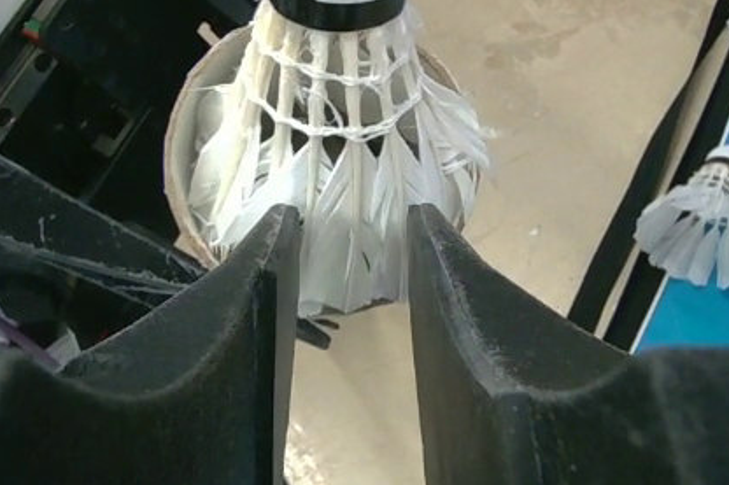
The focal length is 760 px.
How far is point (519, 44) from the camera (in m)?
0.587
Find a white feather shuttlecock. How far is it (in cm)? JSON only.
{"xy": [344, 139], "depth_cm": 14.4}
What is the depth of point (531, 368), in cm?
7.1
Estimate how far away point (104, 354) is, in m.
0.077
